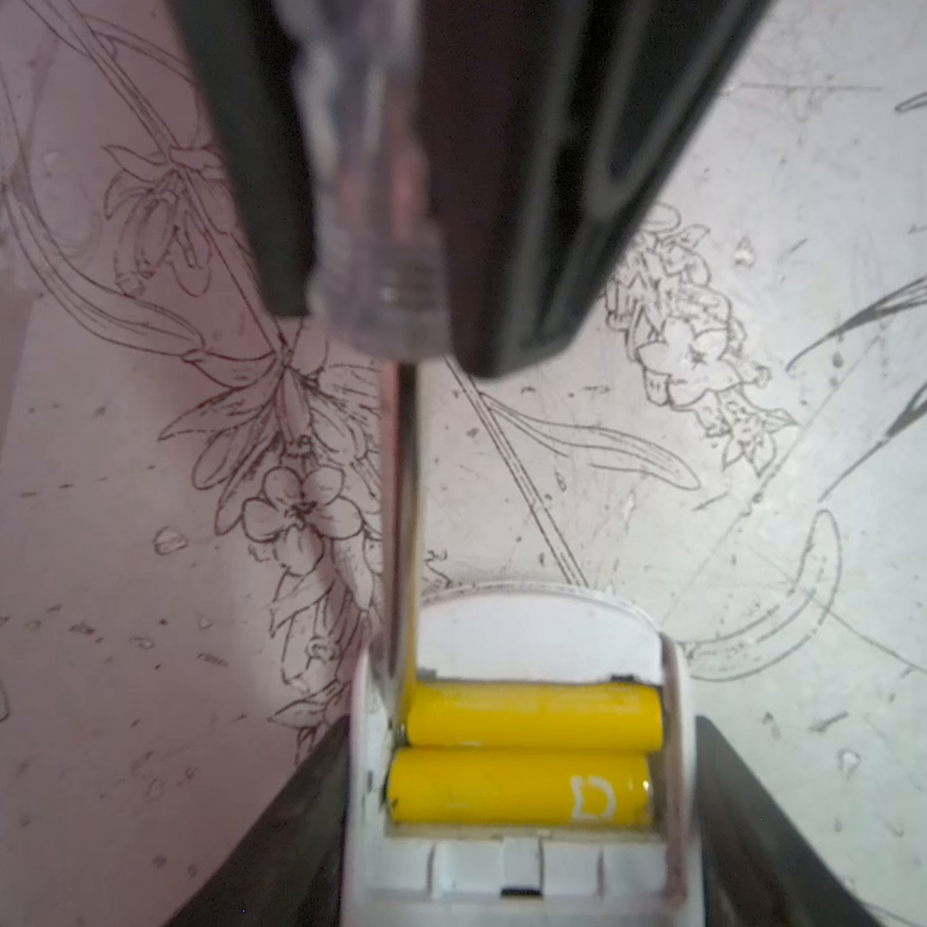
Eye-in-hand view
What's the distance from the claw tips to the remote near x=513, y=871, in inches? Answer in JSON. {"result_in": 0.7}
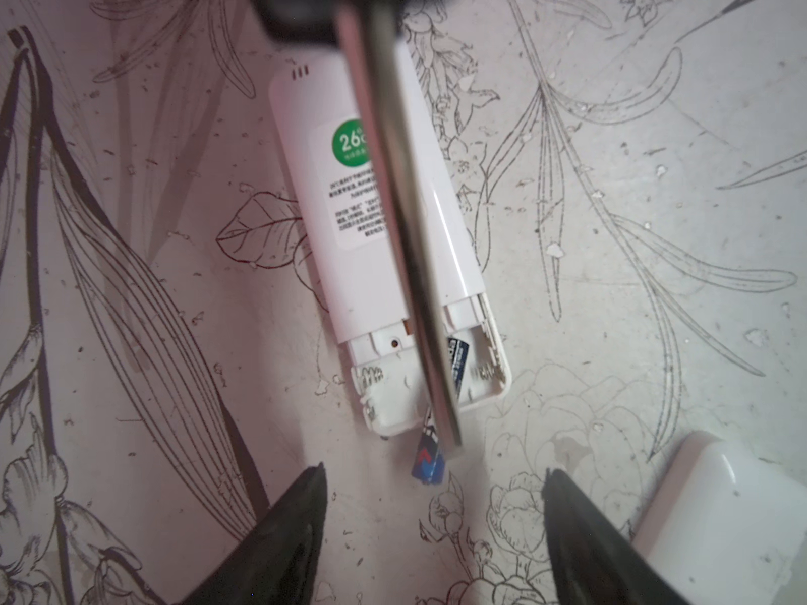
What's the distance from the claw tips to the white cover near x=722, y=518, in inches? Answer in JSON. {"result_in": 3.8}
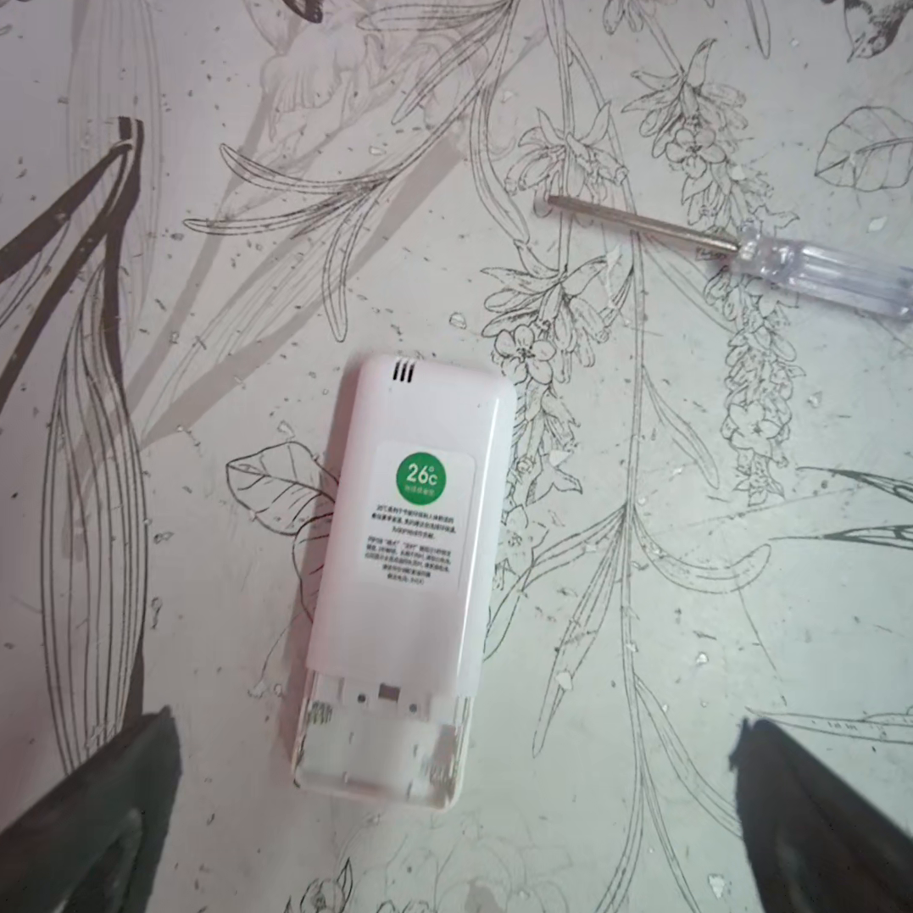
What's the distance from the claw tips to the face-down white plastic remote control near x=402, y=565, in inches? Answer in JSON. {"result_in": 3.4}
